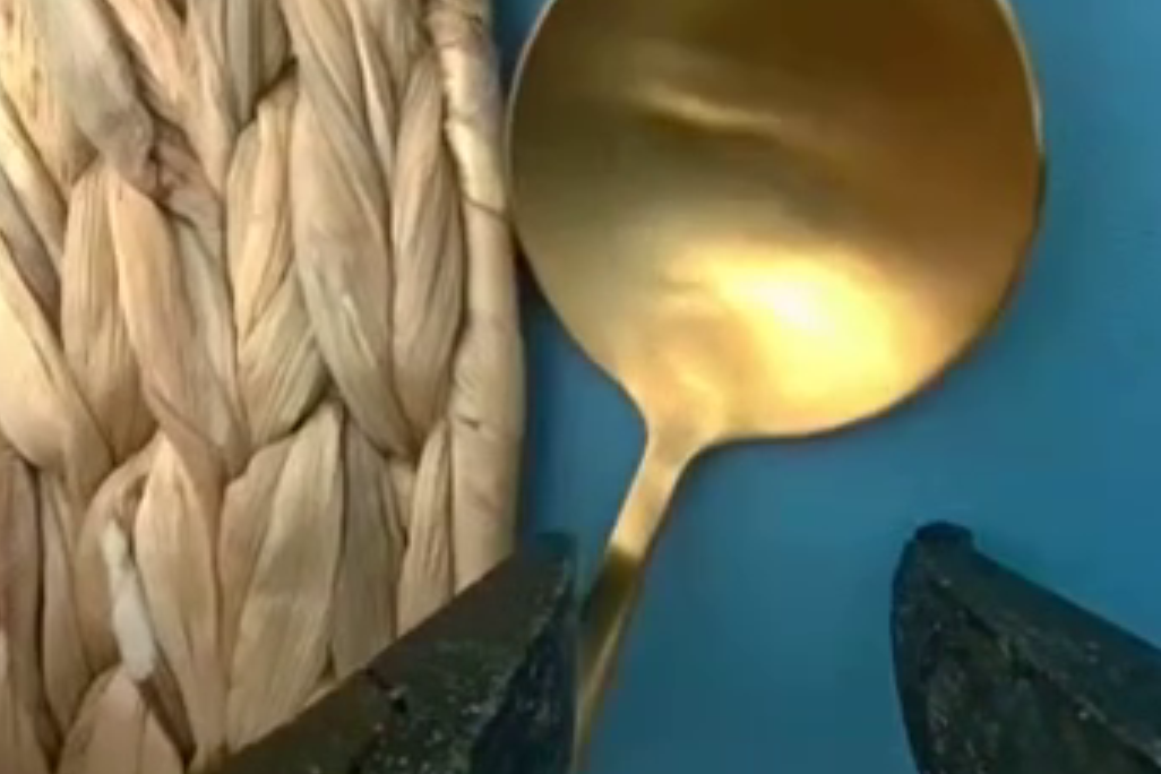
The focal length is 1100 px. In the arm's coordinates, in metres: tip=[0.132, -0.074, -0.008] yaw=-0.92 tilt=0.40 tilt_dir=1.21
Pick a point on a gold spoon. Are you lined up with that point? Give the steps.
Gold spoon: pixel (779, 103)
Where the gripper would land: (730, 568)
Error right in the image ≈ 0.005 m
Error up in the image ≈ 0.046 m
Image right, in the arm's axes = (cos(yaw), sin(yaw)) = (cos(-0.92), sin(-0.92)) = (0.606, -0.796)
Image up, in the arm's axes = (-sin(yaw), cos(yaw)) = (0.796, 0.606)
Move = error right · image right + error up · image up = 0.005 · (0.606, -0.796) + 0.046 · (0.796, 0.606) = (0.040, 0.024) m
Target = tip + move = (0.132, -0.074) + (0.040, 0.024) = (0.172, -0.050) m
Length of the move = √(0.040² + 0.024²) = 0.047 m
Lined up (within 0.02 m)? 0.047 ≥ 0.02, so no
